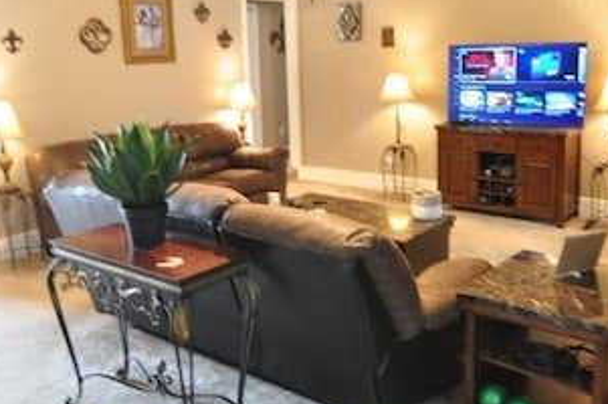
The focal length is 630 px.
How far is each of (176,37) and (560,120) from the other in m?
3.66

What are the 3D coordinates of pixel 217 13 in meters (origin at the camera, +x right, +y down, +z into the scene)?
(-0.87, -1.94, 6.40)

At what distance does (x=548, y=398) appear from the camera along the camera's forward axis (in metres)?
2.68

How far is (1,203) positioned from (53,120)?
79cm

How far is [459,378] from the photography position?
2990 mm

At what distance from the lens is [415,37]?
20.9 ft

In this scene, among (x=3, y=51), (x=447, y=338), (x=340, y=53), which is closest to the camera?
(x=447, y=338)

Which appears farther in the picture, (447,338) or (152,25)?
(152,25)

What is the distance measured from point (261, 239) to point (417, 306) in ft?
2.16

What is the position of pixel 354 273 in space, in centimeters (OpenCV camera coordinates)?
(19, 26, 231)

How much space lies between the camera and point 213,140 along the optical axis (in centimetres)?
596

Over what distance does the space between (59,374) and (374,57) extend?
4652 mm

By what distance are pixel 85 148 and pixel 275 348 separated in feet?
9.77

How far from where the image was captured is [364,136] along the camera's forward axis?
6.98m

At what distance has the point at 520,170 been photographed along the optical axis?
17.8 feet

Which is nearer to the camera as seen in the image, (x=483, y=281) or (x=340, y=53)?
(x=483, y=281)

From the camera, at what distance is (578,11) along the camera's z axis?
532cm

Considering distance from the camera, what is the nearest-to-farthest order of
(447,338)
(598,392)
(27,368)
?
(598,392) < (447,338) < (27,368)

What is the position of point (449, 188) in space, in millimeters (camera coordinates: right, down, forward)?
(1393, -134, 5914)

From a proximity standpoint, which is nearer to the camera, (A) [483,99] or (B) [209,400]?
(B) [209,400]

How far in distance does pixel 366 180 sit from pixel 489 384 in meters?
4.54

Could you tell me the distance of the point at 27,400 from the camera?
9.91ft

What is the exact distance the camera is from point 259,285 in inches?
105
